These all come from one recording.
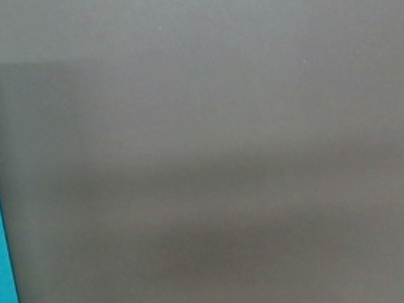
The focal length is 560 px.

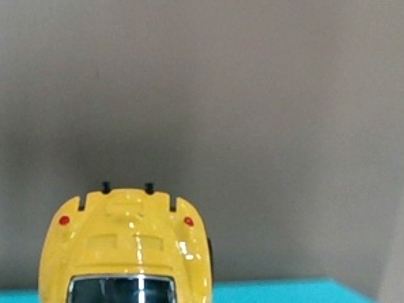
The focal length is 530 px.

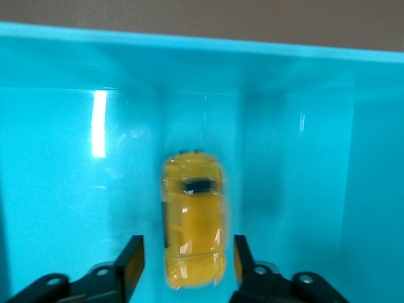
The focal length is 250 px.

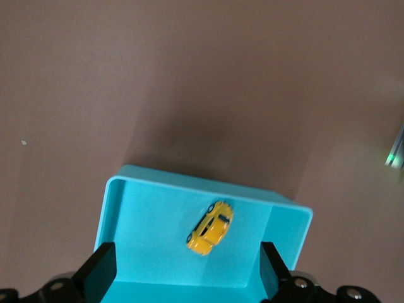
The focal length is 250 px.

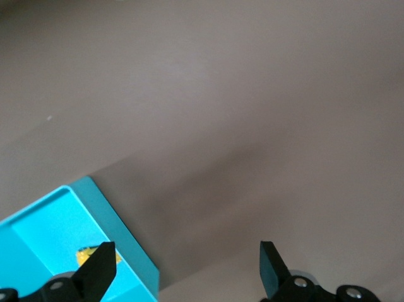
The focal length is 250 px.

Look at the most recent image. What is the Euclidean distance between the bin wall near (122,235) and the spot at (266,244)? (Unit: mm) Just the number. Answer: 462
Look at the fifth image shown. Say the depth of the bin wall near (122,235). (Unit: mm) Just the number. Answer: 531
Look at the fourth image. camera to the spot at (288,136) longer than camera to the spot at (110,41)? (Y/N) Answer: Y.
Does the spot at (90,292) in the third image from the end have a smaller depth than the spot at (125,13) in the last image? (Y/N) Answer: Y.
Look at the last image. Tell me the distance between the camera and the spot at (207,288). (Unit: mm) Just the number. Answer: 625
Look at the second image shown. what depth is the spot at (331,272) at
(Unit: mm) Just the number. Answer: 407
